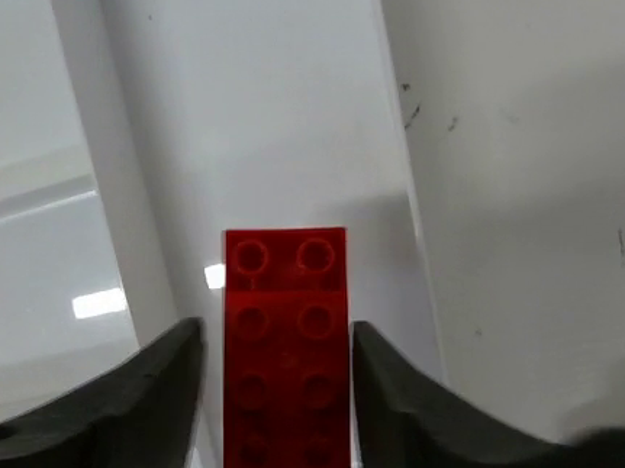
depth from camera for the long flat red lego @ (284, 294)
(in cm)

approx. 13.3 cm

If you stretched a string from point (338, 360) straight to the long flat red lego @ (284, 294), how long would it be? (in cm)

approx. 2.0 cm

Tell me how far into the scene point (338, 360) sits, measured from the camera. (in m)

approx. 0.131 m

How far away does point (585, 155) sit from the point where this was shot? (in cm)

approx. 19.7 cm

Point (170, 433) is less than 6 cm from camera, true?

no

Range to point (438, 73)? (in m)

approx. 0.204 m

